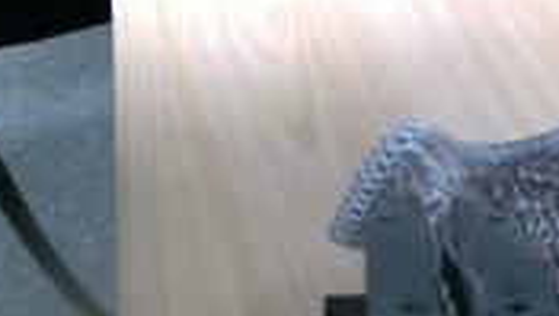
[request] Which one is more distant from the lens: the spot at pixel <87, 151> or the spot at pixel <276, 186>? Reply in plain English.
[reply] My answer is the spot at pixel <87, 151>.
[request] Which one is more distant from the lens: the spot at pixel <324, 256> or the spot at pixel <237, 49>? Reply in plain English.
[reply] My answer is the spot at pixel <237, 49>.
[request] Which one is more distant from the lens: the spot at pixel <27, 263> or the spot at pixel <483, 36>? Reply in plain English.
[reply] My answer is the spot at pixel <27, 263>.
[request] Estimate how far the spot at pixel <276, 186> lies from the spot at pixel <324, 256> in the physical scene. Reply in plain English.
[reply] About 38 mm apart.
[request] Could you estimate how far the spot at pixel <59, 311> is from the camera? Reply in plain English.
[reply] It's roughly 1146 mm from the lens.
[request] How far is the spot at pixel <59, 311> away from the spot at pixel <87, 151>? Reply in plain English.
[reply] Looks like 358 mm.
